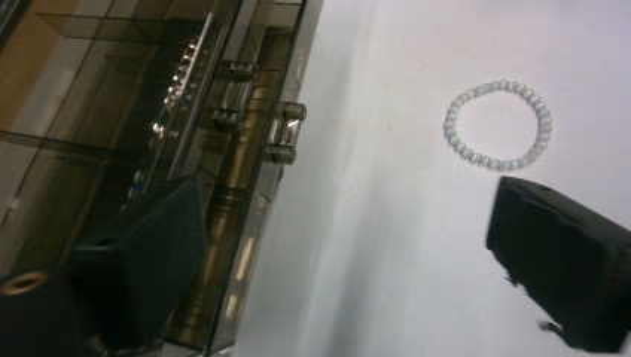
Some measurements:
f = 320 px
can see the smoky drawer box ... yes
